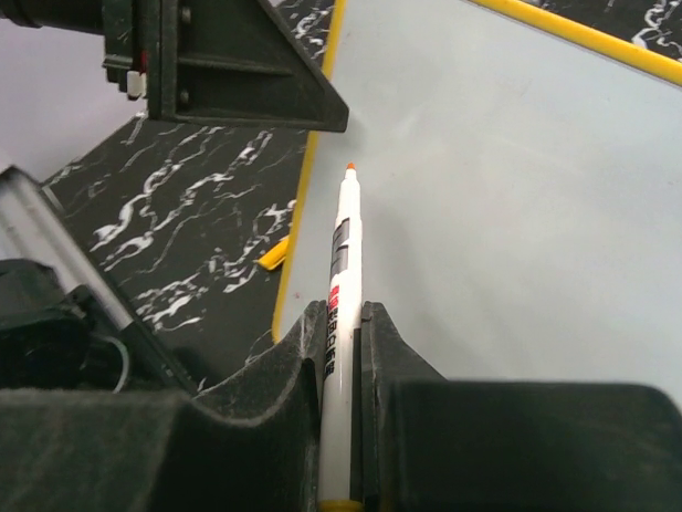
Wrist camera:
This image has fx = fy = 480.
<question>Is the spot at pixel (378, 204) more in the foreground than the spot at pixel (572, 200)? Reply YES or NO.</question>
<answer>NO</answer>
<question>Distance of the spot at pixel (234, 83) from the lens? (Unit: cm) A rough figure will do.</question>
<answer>21 centimeters</answer>
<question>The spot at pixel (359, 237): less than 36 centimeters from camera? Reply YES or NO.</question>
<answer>YES</answer>
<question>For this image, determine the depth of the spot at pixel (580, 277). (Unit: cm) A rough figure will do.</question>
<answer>19 centimeters</answer>
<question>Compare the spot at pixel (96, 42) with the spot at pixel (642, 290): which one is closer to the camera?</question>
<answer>The spot at pixel (642, 290)</answer>
